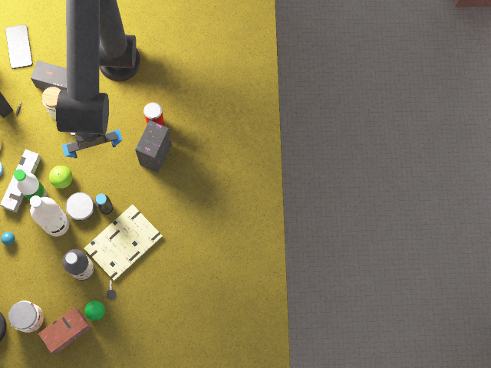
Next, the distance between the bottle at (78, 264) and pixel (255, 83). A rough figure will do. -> ~0.8 metres
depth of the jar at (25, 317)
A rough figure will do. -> ~2.3 metres
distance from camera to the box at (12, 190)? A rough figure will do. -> ~2.4 metres
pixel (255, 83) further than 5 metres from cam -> No
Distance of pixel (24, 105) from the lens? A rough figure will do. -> ~2.5 metres
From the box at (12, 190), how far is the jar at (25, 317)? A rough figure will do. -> ~0.4 metres
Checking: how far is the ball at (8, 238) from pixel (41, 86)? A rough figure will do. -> ~0.5 metres
